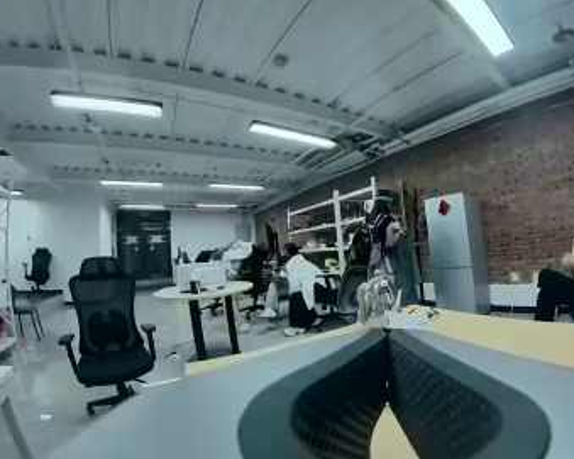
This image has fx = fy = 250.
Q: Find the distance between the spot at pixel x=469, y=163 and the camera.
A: 2.60 meters
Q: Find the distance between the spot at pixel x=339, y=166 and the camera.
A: 4.75 meters
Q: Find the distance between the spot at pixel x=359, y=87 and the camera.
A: 2.60 meters
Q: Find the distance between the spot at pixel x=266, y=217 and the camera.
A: 5.98 meters
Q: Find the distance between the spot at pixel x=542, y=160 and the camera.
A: 1.75 meters
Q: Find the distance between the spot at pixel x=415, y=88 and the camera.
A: 2.48 meters
